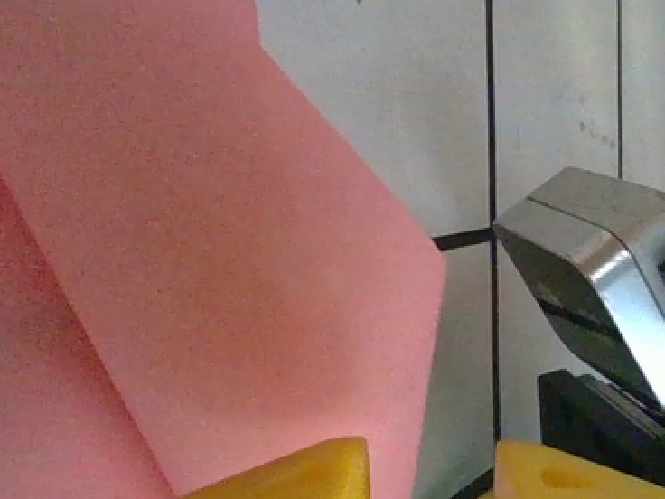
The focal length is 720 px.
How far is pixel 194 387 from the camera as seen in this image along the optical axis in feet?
0.409

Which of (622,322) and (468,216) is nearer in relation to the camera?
(622,322)

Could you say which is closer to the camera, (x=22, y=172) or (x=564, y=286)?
(x=22, y=172)

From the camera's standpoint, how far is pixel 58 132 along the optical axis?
107 millimetres

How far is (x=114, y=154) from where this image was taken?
11.3cm

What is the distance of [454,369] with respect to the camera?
190 mm

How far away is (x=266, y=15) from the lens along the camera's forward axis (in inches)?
5.33

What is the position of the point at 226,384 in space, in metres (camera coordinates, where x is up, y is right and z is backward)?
(-0.023, -0.018, -0.128)

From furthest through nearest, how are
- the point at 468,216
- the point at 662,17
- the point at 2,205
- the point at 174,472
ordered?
the point at 662,17
the point at 468,216
the point at 174,472
the point at 2,205

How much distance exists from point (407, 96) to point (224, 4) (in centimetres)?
5.7

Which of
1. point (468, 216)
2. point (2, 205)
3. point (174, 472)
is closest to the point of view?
point (2, 205)

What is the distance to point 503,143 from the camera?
0.202 m

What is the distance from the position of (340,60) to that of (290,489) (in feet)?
0.321

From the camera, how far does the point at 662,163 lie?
0.308 meters

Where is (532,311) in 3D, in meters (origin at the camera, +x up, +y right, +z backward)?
(-0.020, 0.063, -0.221)

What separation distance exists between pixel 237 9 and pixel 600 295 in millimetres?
83

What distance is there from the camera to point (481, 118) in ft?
0.634

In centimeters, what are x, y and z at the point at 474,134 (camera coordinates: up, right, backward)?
(3.1, 3.9, -19.1)

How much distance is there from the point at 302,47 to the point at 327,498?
0.094 metres

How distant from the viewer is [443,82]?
17.9 centimetres

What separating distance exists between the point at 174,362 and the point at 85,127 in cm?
4.0

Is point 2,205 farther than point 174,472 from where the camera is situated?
No
